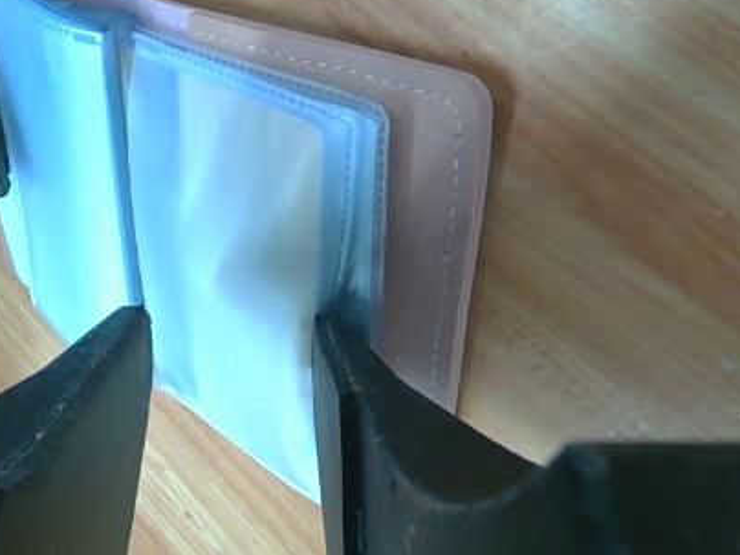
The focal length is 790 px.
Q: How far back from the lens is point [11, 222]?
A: Close to 8 inches.
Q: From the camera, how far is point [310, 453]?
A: It's 7 inches away.
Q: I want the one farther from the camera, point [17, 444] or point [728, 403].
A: Point [728, 403] sits farther back.
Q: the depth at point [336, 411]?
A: Looks like 4 inches.
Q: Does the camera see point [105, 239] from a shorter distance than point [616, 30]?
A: No.
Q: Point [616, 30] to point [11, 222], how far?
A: They're about 7 inches apart.
